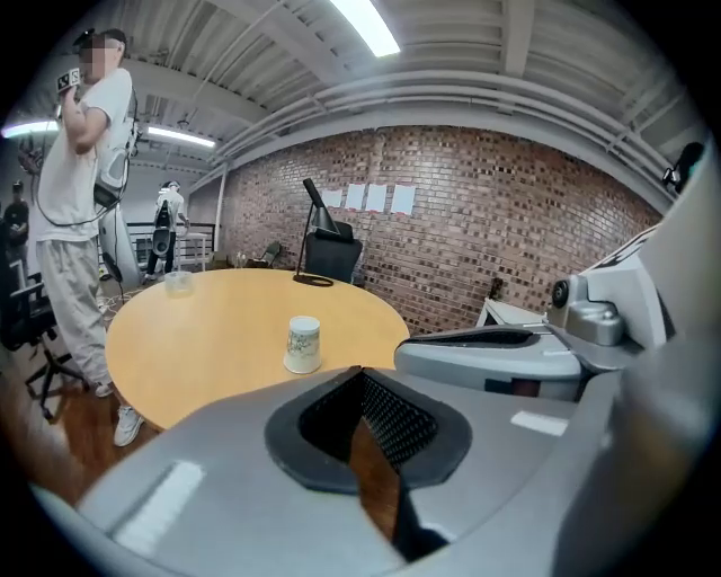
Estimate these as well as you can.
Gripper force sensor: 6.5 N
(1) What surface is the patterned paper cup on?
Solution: A round, light wooden table.
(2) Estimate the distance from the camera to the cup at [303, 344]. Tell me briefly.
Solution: Around 0.28 metres.
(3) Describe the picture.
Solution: A fisheye view over a gray gripper shows an upside-down paper cup on a round wooden table, with people standing to the left and a brick wall behind.
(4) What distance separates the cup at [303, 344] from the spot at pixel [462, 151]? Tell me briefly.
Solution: The distance is about 2.04 metres.
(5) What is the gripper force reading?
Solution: The gripper force sensor reads 6.5 N.
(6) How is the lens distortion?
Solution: Strong fisheye distortion with dark corners.
